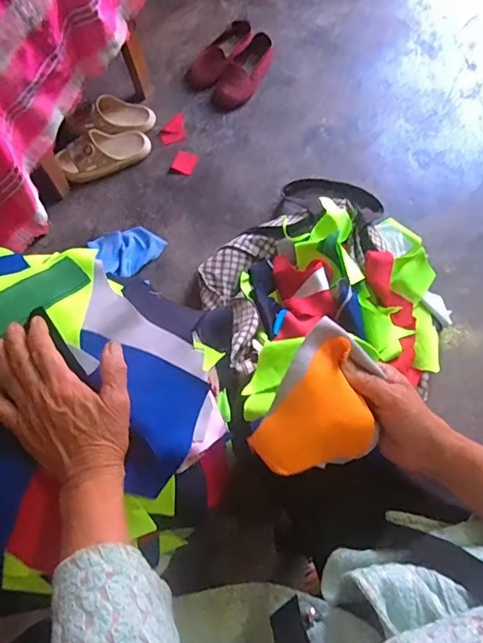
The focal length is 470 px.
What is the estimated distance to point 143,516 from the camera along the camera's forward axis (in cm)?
43.0

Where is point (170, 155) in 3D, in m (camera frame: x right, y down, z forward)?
(-0.167, -0.391, 1.116)

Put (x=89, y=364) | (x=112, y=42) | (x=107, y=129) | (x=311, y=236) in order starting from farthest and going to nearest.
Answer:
1. (x=107, y=129)
2. (x=311, y=236)
3. (x=112, y=42)
4. (x=89, y=364)

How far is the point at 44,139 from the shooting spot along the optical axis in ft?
2.651

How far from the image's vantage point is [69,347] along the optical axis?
428 millimetres

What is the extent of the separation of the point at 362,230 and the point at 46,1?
655 mm

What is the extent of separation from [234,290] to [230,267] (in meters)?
0.047

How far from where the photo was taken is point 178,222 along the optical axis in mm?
1044

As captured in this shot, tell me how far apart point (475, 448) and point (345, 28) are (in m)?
1.260

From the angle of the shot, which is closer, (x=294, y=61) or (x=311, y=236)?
(x=311, y=236)

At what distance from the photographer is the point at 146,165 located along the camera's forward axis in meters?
1.113

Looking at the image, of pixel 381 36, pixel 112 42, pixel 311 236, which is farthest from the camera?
pixel 381 36

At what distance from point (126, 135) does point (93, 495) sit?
0.941 metres

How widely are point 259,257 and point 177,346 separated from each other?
0.534m

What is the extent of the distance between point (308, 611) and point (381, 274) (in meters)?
0.653

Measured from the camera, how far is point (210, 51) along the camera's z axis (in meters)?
1.166

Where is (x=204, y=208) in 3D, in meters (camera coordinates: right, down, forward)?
(-0.083, -0.253, 1.055)

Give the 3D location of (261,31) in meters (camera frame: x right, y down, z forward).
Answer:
(0.050, -0.736, 1.197)

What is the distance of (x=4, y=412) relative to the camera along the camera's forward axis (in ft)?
1.294

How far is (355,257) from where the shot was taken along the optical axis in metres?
0.959

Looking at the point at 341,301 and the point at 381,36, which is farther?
the point at 381,36

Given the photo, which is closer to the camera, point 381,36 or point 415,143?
point 415,143

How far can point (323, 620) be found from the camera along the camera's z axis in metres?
0.386
